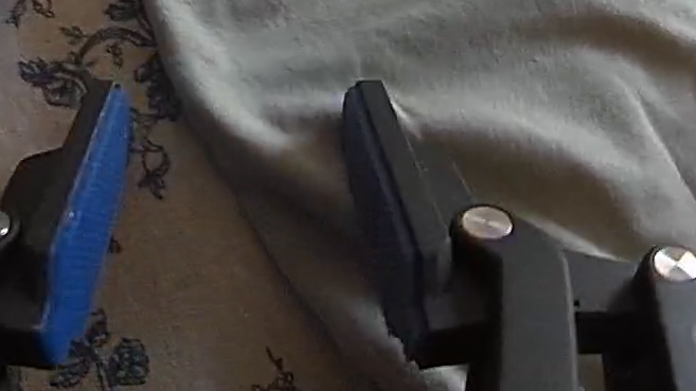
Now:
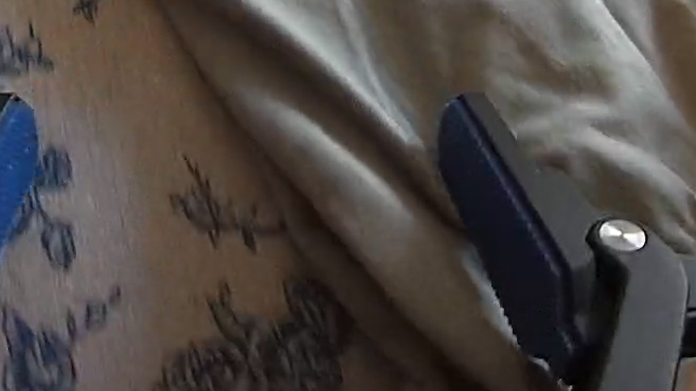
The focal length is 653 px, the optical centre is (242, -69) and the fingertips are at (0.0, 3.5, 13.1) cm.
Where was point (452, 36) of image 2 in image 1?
[537, 214]
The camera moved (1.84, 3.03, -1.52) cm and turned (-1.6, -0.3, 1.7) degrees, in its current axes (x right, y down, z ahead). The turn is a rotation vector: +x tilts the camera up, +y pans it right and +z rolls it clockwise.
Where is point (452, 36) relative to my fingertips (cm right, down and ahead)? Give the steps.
Same point in image 1: (537, 214)
Lens distortion: too large to triangulate
Depth by eye ≈ 12.8 cm
Right of the camera ≈ 4.3 cm
Down from the camera ≈ 2.2 cm
From the fingertips = (right, down, depth) − fingertips = (4.3, 2.2, 12.8) − (0.0, 3.5, 13.1) = (4.3, -1.3, -0.3) cm
If I closed now, would that point be between the fingertips? maybe
